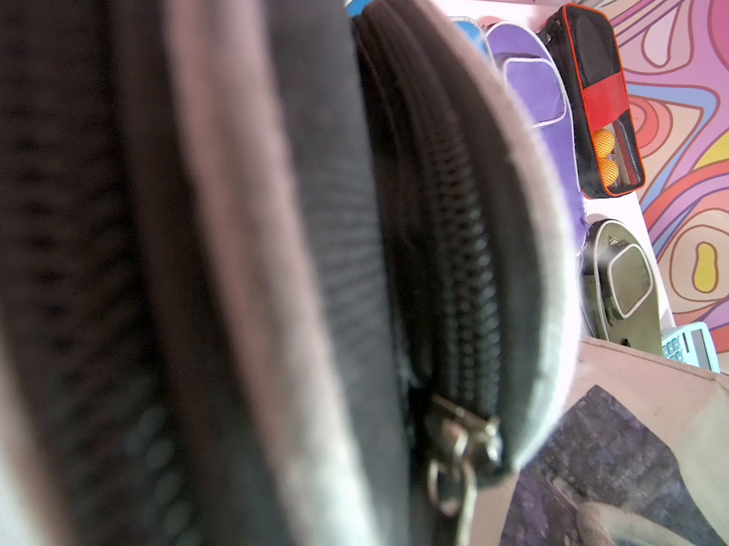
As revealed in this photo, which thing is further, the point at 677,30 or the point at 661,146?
the point at 661,146

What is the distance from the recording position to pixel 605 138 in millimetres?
462

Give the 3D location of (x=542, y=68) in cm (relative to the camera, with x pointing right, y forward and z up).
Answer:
(23.3, 42.1, 25.3)

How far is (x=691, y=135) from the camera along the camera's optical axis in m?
0.583

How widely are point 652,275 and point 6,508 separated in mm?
743

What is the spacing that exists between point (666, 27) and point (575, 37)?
0.245 metres

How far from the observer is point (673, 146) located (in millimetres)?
605

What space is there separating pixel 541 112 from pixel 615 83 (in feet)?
0.739

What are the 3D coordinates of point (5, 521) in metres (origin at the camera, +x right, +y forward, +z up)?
(-0.169, 0.131, -0.109)

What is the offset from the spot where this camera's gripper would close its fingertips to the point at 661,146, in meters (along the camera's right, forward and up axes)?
(0.559, 0.521, 0.272)

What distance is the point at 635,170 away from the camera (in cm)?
51.9

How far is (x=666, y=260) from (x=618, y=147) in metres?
0.302

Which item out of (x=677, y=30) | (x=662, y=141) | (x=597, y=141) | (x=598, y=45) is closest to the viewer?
(x=597, y=141)

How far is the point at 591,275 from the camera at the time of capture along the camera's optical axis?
17.16 inches

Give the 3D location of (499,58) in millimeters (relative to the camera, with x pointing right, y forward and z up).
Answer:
(158, 374, 239)

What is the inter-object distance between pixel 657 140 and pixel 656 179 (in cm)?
6.7

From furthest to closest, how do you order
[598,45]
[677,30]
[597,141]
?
[677,30], [598,45], [597,141]

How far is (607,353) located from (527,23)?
442mm

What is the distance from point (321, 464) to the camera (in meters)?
0.061

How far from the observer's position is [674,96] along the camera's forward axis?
1.917 feet

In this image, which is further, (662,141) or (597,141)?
(662,141)

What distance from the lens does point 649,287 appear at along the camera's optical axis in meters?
0.509

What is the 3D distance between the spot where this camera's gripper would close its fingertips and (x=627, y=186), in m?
0.617

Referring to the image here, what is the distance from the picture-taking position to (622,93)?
0.535 metres
